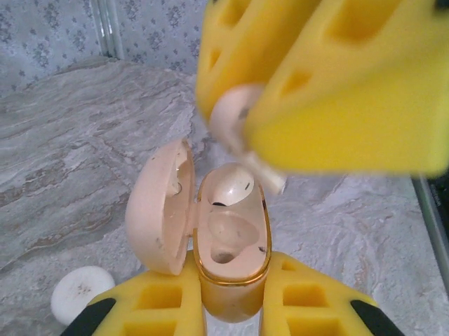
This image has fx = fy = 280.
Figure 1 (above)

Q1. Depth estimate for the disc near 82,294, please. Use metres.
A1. About 0.228 m

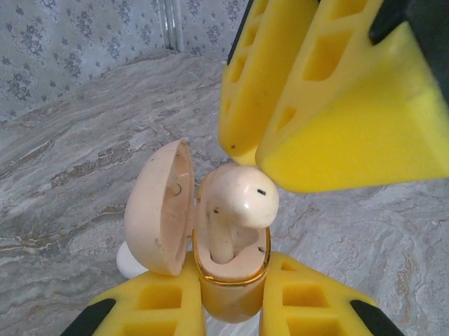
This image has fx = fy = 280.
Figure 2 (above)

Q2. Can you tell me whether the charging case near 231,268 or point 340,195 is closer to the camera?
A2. The charging case near 231,268

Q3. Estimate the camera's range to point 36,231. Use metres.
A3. About 0.305 m

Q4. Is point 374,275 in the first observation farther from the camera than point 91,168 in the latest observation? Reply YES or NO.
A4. NO

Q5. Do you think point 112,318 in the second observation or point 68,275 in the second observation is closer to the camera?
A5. Point 112,318 in the second observation

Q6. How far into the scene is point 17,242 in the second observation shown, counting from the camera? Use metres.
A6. About 0.295 m

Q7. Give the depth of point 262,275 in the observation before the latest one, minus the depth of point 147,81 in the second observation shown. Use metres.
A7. -0.512 m

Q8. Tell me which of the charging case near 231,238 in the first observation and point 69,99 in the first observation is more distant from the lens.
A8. Point 69,99 in the first observation

